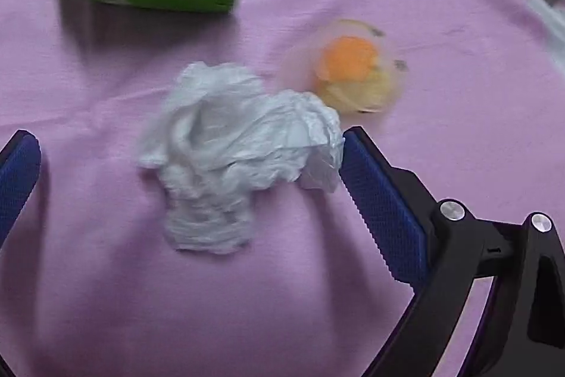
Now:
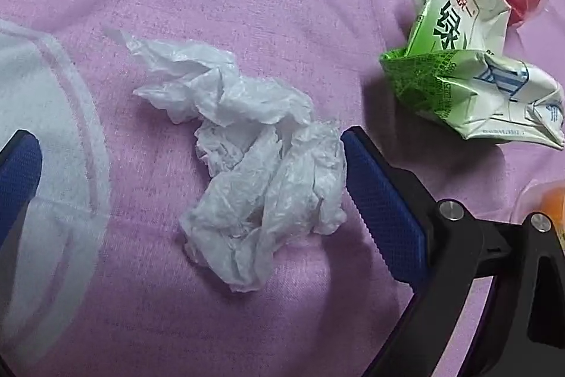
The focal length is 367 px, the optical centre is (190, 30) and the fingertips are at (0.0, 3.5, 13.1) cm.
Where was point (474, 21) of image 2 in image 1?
out of view
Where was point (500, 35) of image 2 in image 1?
out of view
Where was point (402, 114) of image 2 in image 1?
[103, 9]
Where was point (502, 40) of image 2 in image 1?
out of view
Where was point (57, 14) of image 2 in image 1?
out of view
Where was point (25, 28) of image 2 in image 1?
out of view
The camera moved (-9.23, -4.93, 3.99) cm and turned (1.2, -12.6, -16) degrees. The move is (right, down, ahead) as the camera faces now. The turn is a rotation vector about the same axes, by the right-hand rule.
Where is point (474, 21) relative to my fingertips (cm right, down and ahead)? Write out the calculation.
Same point in image 1: out of view, so can't triangulate
Estimated depth ≈ 13.9 cm
Right of the camera ≈ 13.8 cm
Down from the camera ≈ -0.5 cm
Offset = (right, down, depth) - fingertips = (13.8, -0.5, 13.9) - (0.0, 3.5, 13.1) = (13.8, -4.0, 0.8) cm
Would the fingertips close on that exact spot? no
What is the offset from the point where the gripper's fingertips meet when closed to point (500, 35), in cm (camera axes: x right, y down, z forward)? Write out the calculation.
Same point in image 1: out of view, so can't triangulate
Estimated depth ≈ 14.0 cm
Right of the camera ≈ 16.2 cm
Down from the camera ≈ 0.2 cm
Offset = (right, down, depth) - fingertips = (16.2, 0.2, 14.0) - (0.0, 3.5, 13.1) = (16.2, -3.3, 0.9) cm
Would the fingertips close on that exact spot? no
